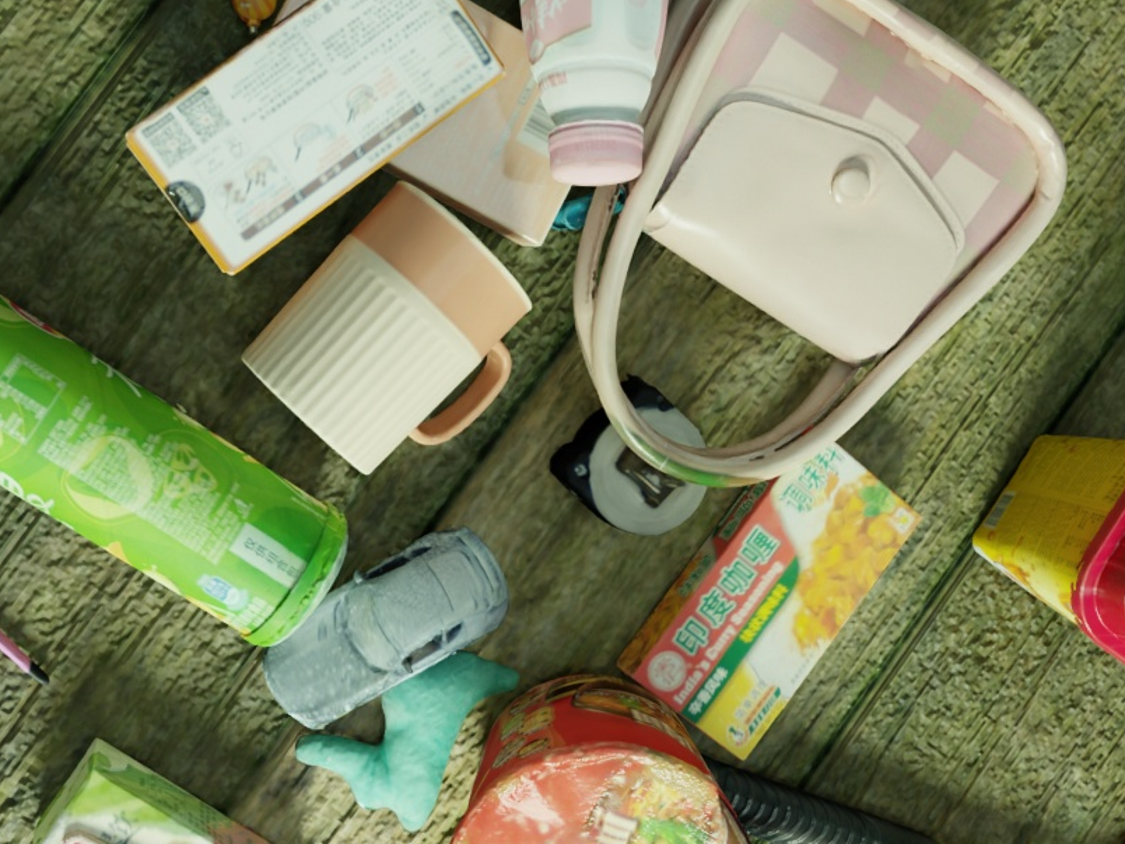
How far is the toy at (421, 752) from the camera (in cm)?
61.7
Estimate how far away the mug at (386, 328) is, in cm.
58.1
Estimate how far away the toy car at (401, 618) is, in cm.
59.7
